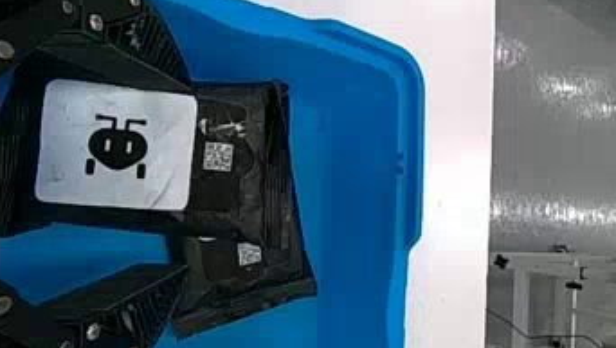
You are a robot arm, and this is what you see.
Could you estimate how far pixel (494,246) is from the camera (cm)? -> 170.7 cm
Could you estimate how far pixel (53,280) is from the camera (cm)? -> 20.0 cm
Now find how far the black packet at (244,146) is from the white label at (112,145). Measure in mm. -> 60 mm
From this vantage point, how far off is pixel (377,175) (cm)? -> 25.3 cm
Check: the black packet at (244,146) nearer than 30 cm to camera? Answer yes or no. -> yes
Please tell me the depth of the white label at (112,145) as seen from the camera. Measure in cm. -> 18.0 cm
